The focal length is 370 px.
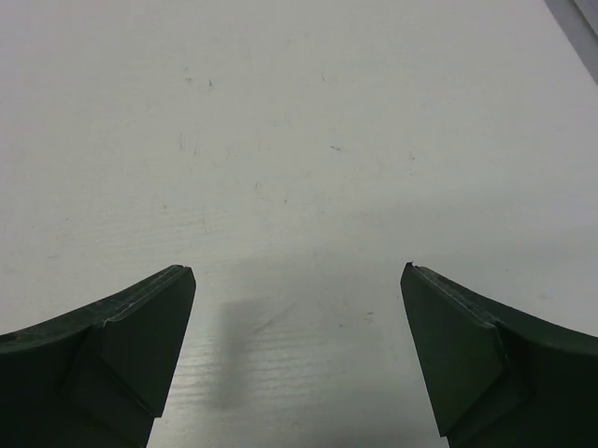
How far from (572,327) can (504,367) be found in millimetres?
134

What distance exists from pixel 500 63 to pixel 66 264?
0.997ft

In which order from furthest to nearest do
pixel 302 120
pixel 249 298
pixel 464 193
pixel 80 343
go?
pixel 302 120, pixel 464 193, pixel 249 298, pixel 80 343

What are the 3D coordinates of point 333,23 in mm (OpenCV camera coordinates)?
(27, -151, 278)

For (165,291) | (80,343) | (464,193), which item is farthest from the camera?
(464,193)

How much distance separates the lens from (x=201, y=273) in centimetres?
19.7

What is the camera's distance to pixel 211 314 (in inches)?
7.35

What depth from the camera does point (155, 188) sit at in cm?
22.1

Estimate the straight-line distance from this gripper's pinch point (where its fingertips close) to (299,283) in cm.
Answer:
4.4

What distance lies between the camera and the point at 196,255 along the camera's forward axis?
0.661 feet

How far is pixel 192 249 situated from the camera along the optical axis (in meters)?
0.203

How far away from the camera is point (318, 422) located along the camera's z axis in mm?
164

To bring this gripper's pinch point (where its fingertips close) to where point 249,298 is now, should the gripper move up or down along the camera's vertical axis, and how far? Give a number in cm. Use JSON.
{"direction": "down", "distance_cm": 2.0}

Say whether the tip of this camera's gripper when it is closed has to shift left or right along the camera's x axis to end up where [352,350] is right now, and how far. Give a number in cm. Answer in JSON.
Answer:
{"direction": "right", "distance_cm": 3.0}

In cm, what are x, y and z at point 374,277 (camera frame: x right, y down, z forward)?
(4.0, 2.8, 19.1)

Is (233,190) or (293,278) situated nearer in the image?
(293,278)

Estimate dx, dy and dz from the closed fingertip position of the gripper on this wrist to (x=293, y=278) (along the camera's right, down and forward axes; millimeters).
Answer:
(1, 10, 44)

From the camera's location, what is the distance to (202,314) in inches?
7.36

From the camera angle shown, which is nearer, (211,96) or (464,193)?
(464,193)

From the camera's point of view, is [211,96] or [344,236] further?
[211,96]

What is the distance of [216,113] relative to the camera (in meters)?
0.244

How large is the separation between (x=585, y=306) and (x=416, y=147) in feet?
0.395

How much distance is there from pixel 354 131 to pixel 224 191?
0.294ft

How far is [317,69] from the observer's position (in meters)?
0.257

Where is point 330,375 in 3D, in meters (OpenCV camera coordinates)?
(0.016, 0.072, 0.172)

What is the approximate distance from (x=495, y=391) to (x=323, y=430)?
0.103 metres

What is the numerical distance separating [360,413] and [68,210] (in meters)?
0.197
